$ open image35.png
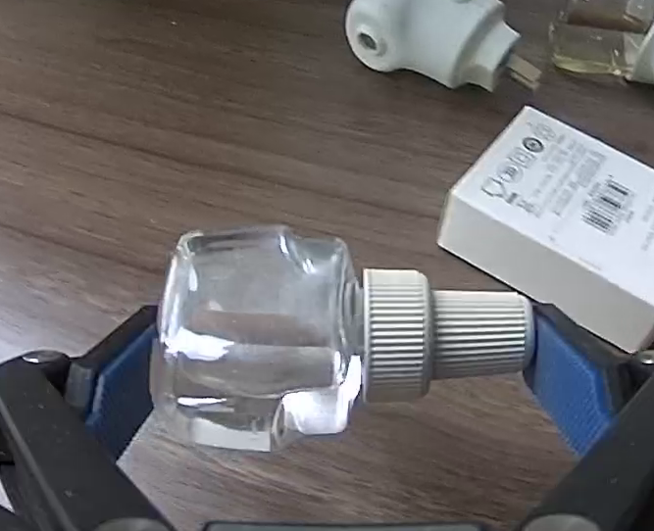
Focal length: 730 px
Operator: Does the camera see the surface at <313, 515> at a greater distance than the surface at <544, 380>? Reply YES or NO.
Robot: YES
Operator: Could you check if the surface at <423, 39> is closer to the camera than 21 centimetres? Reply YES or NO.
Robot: NO
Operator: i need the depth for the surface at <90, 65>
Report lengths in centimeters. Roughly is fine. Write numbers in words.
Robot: Twenty-eight centimetres
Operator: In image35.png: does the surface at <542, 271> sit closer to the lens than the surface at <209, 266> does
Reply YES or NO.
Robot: NO
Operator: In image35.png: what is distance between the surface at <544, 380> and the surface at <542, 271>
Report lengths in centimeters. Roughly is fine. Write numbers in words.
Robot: Nine centimetres
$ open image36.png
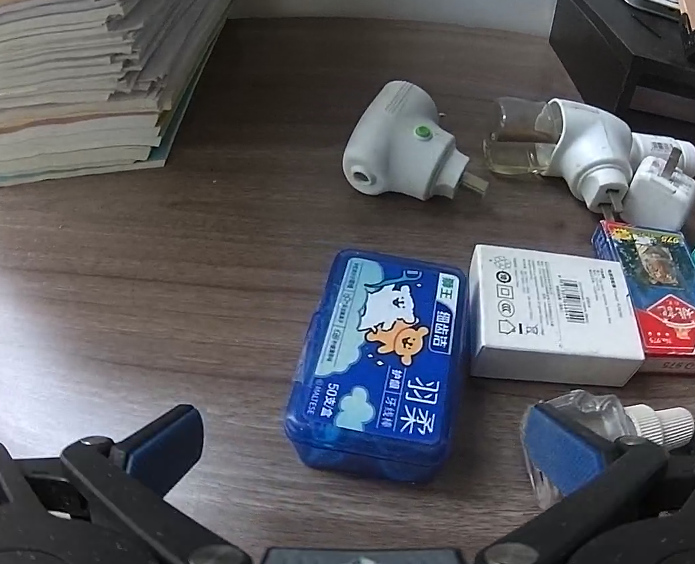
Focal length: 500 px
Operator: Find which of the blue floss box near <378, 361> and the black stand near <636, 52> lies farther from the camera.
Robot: The black stand
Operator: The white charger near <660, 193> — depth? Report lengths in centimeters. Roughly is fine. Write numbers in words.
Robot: Twenty-four centimetres
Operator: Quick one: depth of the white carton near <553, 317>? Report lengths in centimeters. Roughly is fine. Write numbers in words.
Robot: Twenty centimetres
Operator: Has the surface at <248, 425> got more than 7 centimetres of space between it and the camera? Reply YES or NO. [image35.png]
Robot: YES
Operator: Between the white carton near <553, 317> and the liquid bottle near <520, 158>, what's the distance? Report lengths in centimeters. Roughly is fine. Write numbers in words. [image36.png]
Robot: Twelve centimetres
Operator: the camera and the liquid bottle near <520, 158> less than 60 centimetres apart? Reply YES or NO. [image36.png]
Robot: YES
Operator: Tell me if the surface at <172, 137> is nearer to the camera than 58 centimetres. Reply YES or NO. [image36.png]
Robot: YES
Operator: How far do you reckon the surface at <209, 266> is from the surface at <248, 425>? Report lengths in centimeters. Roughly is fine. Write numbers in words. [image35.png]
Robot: Three centimetres
